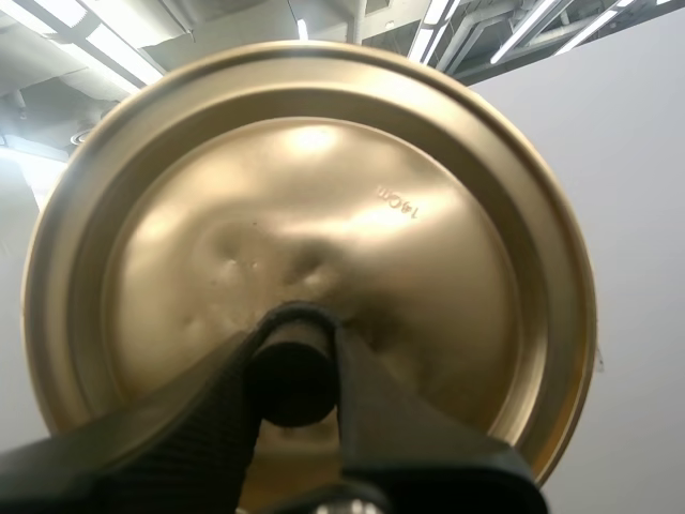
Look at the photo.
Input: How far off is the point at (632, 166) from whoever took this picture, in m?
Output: 0.40 m
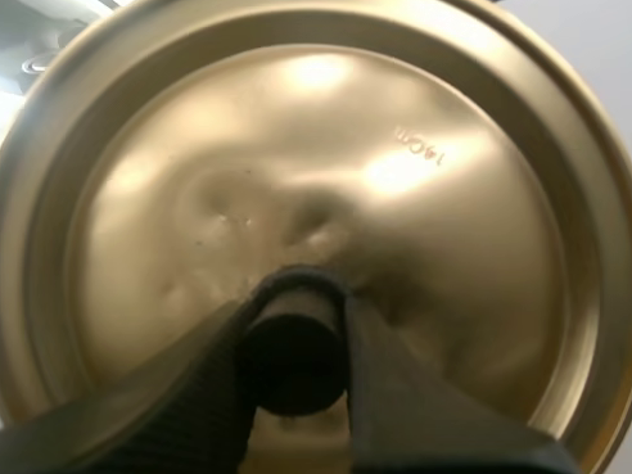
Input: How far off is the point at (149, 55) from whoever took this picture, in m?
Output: 0.13 m
